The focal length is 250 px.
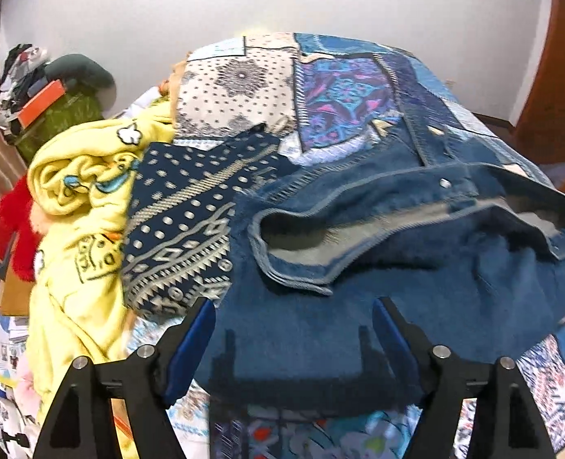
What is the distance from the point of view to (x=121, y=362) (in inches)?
2.46

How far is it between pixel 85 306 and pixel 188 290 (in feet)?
0.479

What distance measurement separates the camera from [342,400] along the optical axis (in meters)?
0.140

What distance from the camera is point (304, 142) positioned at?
40.2cm

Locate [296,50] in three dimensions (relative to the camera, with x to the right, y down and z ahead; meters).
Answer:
(0.029, -0.426, 0.487)

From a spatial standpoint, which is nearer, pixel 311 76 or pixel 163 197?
pixel 163 197

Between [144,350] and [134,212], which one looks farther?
[134,212]

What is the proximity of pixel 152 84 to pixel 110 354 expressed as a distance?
4.921 feet

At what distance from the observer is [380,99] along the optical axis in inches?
15.63

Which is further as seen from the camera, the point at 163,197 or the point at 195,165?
the point at 195,165

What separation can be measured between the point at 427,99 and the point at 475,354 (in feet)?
1.814

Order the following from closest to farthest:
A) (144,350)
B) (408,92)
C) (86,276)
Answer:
(144,350)
(86,276)
(408,92)

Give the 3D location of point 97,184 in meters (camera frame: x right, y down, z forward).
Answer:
(-0.248, -0.062, 0.266)

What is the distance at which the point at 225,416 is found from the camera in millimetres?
177

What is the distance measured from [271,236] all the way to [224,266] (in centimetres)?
6.6

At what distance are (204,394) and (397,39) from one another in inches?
67.33

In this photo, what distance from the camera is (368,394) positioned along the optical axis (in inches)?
5.48

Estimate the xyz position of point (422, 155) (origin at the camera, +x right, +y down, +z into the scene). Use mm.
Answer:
(160, -87, 247)

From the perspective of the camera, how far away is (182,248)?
0.245 meters

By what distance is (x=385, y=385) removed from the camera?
140mm

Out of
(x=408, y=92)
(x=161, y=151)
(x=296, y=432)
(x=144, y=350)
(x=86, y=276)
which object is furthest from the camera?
(x=408, y=92)

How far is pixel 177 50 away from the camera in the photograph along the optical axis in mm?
1030

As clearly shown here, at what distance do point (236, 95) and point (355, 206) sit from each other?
34.4cm
